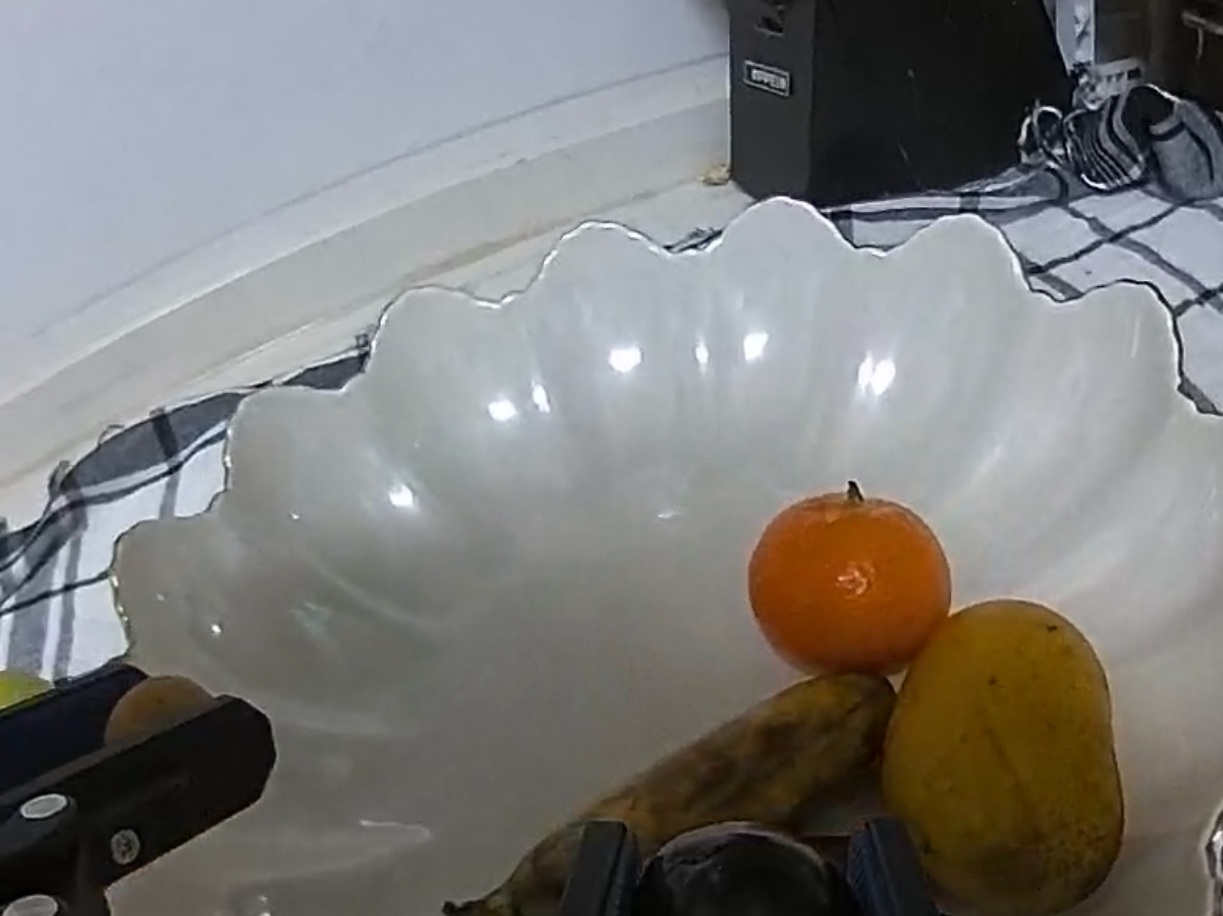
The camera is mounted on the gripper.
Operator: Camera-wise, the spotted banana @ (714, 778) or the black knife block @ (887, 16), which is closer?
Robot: spotted banana
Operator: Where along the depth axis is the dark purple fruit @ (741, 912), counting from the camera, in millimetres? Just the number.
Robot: 104
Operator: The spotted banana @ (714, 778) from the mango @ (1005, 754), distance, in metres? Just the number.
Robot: 0.058
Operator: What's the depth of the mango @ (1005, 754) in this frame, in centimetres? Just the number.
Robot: 17.0
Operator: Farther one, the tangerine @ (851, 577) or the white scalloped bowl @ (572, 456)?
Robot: white scalloped bowl
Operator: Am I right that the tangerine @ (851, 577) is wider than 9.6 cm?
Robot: no
